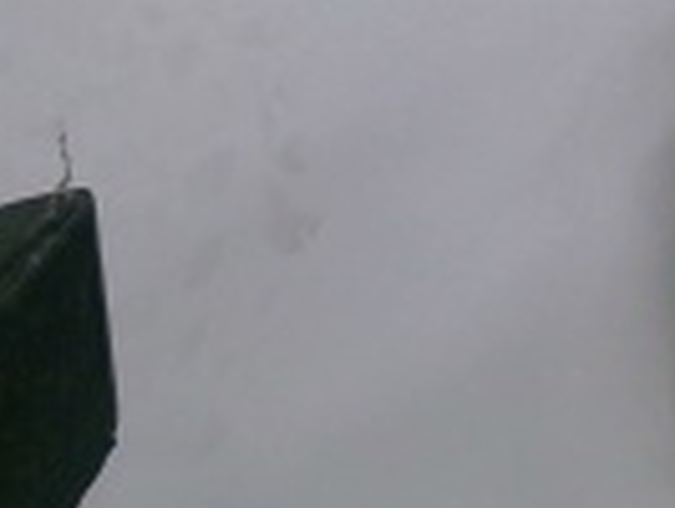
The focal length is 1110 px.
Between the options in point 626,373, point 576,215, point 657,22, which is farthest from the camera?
point 657,22

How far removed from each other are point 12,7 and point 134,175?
81 millimetres

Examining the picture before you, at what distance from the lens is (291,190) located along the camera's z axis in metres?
0.275

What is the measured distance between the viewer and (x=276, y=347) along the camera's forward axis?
252 mm

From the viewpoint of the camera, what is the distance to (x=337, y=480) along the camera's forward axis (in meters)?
0.233

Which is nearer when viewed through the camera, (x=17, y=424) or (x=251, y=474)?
(x=17, y=424)

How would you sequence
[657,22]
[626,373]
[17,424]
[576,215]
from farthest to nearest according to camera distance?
1. [657,22]
2. [576,215]
3. [626,373]
4. [17,424]

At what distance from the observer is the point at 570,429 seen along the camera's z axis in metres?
0.228

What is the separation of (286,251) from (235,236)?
0.014m

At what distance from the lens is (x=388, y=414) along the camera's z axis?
238mm

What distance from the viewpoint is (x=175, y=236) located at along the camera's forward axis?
0.902 feet

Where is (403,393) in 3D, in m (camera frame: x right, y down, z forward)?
(0.015, 0.030, 0.241)

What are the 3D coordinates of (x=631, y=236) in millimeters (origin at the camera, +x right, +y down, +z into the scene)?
(68, -4, 249)

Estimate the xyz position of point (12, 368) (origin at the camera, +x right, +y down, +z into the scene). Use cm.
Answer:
(-2.3, 0.8, 8.2)

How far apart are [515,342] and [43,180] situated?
0.131 m

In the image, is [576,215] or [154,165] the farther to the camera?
[154,165]

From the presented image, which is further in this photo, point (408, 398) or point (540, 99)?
point (540, 99)

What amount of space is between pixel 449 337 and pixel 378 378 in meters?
0.018

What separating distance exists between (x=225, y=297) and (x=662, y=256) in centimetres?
10.1

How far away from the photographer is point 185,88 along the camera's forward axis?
0.986ft

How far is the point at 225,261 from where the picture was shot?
0.268m

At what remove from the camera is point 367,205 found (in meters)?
0.268

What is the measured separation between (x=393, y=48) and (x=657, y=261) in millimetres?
95
